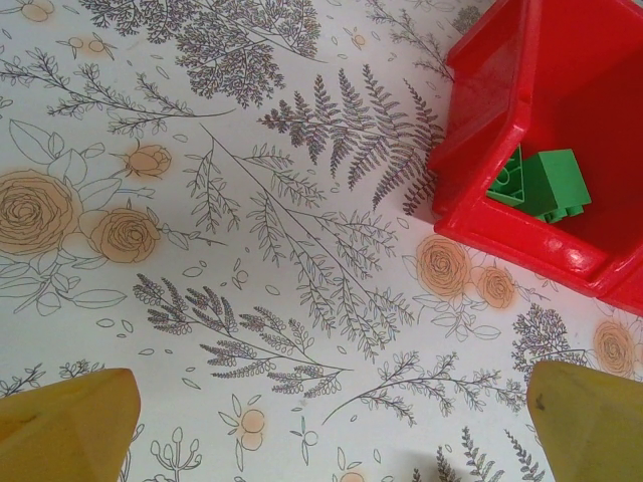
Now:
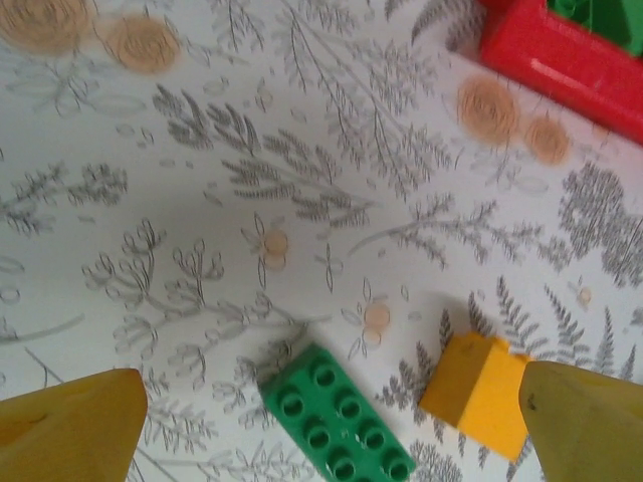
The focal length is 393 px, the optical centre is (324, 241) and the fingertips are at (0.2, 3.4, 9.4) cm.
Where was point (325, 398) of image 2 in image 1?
out of view
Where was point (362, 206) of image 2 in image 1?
[333, 373]
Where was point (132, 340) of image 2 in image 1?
out of view
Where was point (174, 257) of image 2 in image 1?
[151, 450]
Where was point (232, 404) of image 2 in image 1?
out of view
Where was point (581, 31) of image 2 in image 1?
[515, 213]
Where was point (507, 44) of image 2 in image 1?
[457, 224]
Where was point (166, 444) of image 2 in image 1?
out of view
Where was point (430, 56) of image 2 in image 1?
[390, 222]
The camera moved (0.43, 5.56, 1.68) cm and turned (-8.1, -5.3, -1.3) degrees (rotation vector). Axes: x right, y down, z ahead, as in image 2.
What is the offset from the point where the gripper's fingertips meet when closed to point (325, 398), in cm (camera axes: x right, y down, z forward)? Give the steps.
In image 1: out of view, so can't triangulate
Depth by eye ≈ 15.4 cm
Right of the camera = (x - centre x) * depth / focal length = (325 - 324) * 15.4 / 393 = 0.0 cm
Down from the camera = (y - centre y) * depth / focal length = (398 - 241) * 15.4 / 393 = 6.2 cm
From the fingertips = (right, down, depth) - fingertips = (0.0, 6.2, 15.4) - (0.2, 3.4, 9.4) = (-0.2, 2.8, 6.0) cm
Would closing now pinch that exact spot? no
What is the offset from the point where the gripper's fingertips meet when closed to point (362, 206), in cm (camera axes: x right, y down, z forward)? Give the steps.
In image 1: (333, 373)
Lens distortion: small
With the camera's turn undone = (333, 373) rotated by (8.1, 5.3, 1.3) degrees = (366, 315)
Disparity in y = 315 - 206 = 109 px
Pixels from centre = 315 - 241 = 74 px
Depth = (focal length * move down - pixels from centre * move ahead) / disparity = (393 * 5.56 - 74 * 1.68) / 109 = (2185.08 - 124.32) / 109 = 2060.76 / 109 = 18.9 cm
Right of the camera = (x - centre x) * depth / focal length = (362 - 324) * 18.9 / 393 = 1.8 cm
Down from the camera = (y - centre y) * depth / focal length = (206 - 241) * 18.9 / 393 = -1.7 cm
From the fingertips = (right, down, depth) - fingertips = (1.8, -1.7, 18.9) - (0.2, 3.4, 9.4) = (1.6, -5.1, 9.5) cm
Would closing now pinch that exact spot? no
